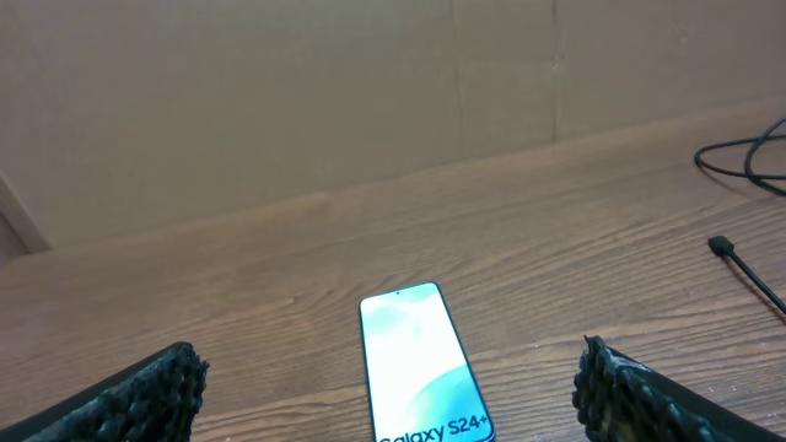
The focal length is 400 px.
Which way should you move, and how far in each direction, so you point directly at the phone in meters? Answer: 0.021 m to the right, 0.152 m down
From the fingertips, how far forward (along the gripper axis) is the phone in meters? Answer: 0.123 m
